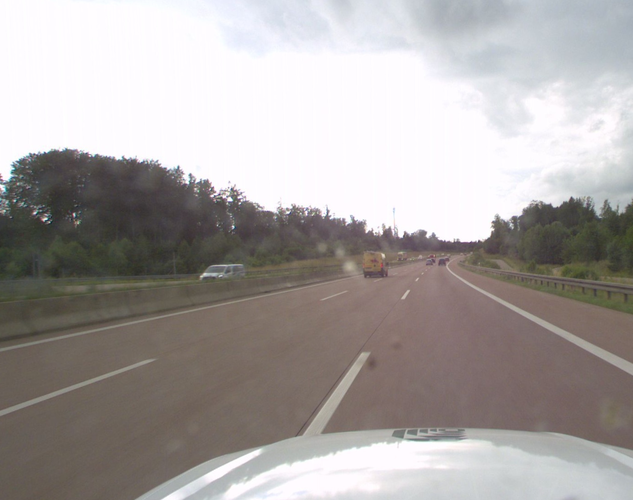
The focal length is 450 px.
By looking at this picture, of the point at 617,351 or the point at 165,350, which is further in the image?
the point at 165,350

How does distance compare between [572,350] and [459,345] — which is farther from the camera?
[459,345]

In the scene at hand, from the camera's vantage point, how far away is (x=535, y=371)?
5.53 meters

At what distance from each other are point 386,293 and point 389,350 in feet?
49.5

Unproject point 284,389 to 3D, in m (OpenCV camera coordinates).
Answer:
(-0.33, 1.69, 5.70)

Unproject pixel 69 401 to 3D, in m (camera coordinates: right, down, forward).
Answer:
(-2.72, 1.73, 5.94)

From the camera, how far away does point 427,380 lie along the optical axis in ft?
18.4

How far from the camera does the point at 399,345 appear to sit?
26.5 feet

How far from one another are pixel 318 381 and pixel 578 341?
4925 mm

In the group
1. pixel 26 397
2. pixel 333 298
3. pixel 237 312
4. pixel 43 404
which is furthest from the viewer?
pixel 333 298

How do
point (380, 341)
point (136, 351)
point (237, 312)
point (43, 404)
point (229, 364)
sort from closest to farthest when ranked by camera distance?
point (43, 404) → point (229, 364) → point (380, 341) → point (136, 351) → point (237, 312)

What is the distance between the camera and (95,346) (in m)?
10.1

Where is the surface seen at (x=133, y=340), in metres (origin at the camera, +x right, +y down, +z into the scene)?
(-3.67, 1.90, 10.63)

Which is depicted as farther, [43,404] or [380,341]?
[380,341]

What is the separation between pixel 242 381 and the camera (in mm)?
6298

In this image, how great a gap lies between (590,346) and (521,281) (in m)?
22.4

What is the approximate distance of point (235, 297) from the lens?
2265cm

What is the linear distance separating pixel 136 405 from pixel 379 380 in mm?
2753

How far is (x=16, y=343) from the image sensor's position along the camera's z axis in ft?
36.1

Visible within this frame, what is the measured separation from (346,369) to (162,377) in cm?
254

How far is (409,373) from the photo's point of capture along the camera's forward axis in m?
6.05

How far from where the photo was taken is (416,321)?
1126 centimetres

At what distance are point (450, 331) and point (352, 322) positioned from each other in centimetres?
303
